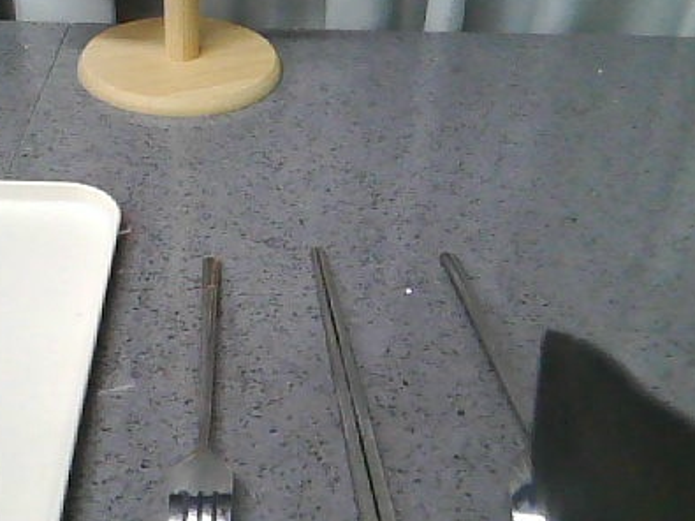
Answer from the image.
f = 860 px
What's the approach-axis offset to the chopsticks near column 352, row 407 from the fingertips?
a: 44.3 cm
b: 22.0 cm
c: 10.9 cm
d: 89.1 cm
b
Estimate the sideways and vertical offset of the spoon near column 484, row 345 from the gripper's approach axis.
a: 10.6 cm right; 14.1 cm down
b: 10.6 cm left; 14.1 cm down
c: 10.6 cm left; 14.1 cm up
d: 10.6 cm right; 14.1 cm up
a
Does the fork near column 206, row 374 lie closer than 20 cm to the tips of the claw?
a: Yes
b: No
b
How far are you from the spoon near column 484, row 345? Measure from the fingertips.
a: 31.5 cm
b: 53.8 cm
a
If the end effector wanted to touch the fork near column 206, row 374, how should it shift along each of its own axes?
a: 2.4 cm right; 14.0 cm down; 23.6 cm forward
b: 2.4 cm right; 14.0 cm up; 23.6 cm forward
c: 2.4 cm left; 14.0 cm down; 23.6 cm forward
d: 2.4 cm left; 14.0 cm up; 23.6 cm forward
c
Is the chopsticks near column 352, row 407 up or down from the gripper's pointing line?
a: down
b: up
a
